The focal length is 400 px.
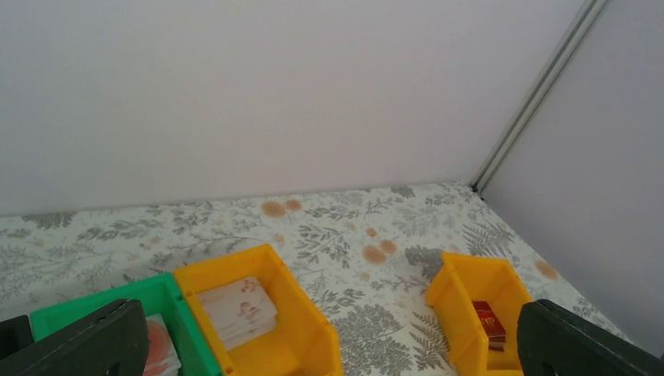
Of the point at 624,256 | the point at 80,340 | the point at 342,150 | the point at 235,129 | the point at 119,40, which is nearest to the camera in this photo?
the point at 80,340

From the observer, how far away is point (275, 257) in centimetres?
47.2

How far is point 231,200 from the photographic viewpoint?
2.112 ft

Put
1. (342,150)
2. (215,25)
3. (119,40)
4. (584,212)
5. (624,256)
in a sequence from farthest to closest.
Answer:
1. (584,212)
2. (624,256)
3. (342,150)
4. (215,25)
5. (119,40)

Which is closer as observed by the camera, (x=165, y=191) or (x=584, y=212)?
(x=165, y=191)

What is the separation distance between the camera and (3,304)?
40.6 centimetres

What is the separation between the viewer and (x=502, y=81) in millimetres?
783

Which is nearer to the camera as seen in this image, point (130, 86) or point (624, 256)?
point (130, 86)

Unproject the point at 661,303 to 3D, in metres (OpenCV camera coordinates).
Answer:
(0.578, 0.202, 0.705)

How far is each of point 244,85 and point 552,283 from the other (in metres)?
0.645

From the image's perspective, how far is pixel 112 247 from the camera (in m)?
0.502

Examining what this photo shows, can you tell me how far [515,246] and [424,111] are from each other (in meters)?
0.329

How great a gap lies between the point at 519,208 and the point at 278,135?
0.600 meters

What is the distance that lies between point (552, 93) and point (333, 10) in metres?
0.552

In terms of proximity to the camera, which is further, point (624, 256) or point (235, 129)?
point (624, 256)

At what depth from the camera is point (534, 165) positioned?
34.37 inches

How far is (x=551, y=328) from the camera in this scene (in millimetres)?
81

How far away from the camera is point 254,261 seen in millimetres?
474

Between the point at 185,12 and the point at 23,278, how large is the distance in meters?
0.347

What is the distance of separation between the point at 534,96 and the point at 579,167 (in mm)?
172

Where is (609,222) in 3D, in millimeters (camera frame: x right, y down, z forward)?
(528, 64, 761)

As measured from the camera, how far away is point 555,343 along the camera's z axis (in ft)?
0.262

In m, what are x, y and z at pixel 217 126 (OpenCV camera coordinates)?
(-0.161, -0.086, 0.552)
